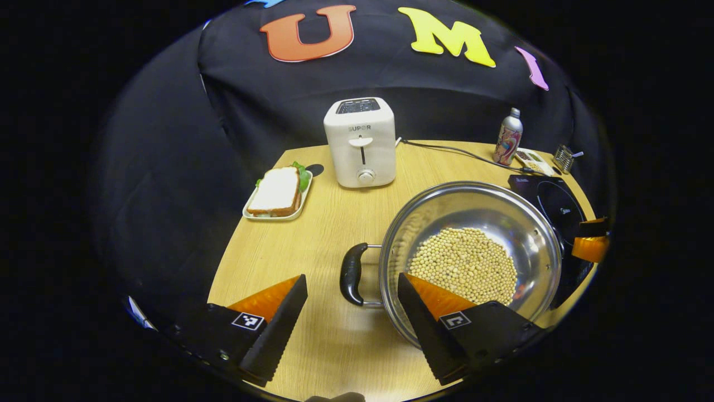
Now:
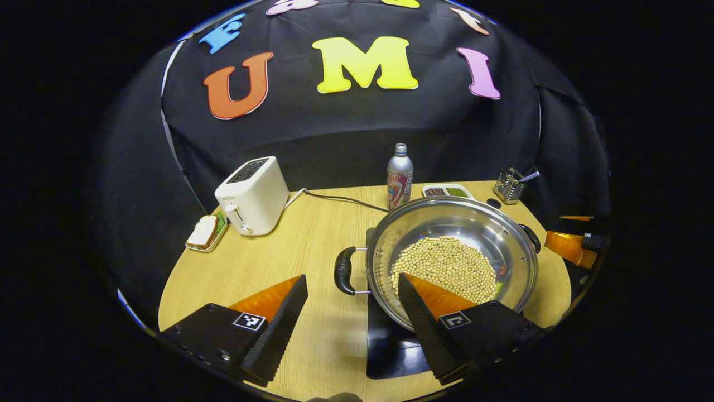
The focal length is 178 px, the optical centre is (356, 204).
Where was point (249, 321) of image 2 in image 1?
on the gripper
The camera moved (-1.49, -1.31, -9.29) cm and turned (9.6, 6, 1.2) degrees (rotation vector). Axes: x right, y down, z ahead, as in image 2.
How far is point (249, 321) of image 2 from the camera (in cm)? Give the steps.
Same point in image 1: it moves with the camera, so can't triangulate
Depth by eye ~ 5.7 cm
